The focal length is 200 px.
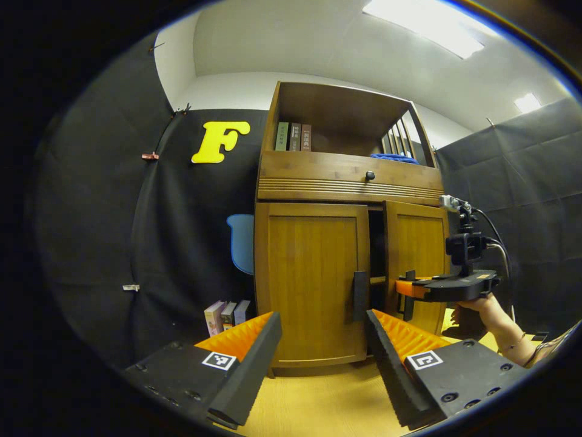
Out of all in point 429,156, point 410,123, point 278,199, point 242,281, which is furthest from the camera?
point 410,123

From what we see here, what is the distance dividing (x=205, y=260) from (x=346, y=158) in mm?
749

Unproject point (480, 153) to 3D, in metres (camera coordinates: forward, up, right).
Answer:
(0.763, 0.522, 1.250)

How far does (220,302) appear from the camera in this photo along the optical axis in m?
0.608

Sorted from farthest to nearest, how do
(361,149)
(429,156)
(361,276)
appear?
(361,149) → (429,156) → (361,276)

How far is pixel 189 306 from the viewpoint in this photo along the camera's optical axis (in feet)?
2.478

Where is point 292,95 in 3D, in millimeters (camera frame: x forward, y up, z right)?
(687, 604, -18)

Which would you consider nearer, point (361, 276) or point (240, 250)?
point (361, 276)

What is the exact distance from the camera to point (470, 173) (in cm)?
88.1

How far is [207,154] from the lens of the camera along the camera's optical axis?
35.67 inches

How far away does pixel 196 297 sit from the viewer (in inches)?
30.39

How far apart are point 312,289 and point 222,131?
1.018 meters

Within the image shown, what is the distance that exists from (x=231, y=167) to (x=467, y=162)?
5.050ft

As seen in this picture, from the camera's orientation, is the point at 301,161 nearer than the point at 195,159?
Yes

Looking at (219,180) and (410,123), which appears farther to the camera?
(410,123)

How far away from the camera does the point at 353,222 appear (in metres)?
0.458

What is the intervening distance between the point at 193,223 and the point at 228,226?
177 mm

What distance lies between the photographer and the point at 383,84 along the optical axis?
1.649m

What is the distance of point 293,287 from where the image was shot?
1.416 ft

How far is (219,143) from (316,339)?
3.498ft

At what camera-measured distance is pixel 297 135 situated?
0.744 meters

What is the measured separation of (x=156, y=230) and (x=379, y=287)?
96.7cm

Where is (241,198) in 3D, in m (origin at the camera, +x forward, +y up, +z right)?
(0.890, 0.104, -0.235)
